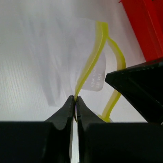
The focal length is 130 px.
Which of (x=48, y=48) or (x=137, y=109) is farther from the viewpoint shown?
(x=48, y=48)

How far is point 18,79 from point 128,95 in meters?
0.20

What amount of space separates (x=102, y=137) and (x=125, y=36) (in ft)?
0.98

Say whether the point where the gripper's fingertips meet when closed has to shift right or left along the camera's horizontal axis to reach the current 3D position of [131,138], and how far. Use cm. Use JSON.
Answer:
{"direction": "right", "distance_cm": 1.8}

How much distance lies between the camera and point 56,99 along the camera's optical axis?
27.9 cm

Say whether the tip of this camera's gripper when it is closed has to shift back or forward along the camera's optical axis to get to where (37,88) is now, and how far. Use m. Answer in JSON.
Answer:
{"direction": "forward", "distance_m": 0.114}

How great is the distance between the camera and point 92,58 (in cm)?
28.2

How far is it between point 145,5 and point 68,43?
0.473ft

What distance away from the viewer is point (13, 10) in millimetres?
226

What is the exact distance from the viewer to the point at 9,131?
0.03 meters

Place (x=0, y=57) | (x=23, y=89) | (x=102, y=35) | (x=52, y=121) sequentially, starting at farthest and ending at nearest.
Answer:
(x=102, y=35) > (x=23, y=89) > (x=0, y=57) > (x=52, y=121)

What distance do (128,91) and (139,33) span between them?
17.6 cm

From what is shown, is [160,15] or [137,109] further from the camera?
[160,15]

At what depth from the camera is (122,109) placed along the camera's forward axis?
0.33m

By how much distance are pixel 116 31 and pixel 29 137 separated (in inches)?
11.53

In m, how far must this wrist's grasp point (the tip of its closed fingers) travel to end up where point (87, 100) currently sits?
0.15

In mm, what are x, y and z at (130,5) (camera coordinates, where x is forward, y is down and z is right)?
(250, -142, 92)

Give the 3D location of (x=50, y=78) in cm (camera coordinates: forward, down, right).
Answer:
(26.6, -0.6, -6.3)

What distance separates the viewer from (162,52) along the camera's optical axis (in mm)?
234

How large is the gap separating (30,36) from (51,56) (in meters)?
0.05

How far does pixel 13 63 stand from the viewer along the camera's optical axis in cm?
24.2

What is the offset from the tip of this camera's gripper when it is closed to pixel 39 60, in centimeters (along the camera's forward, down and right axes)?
(10.5, -6.0, -7.5)

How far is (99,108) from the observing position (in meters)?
0.31

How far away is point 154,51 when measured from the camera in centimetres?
26.6

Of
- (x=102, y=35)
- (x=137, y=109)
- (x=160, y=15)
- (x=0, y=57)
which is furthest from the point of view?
(x=160, y=15)

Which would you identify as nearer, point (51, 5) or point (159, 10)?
point (51, 5)

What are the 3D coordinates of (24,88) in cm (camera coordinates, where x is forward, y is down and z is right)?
(25.6, 1.3, -11.2)
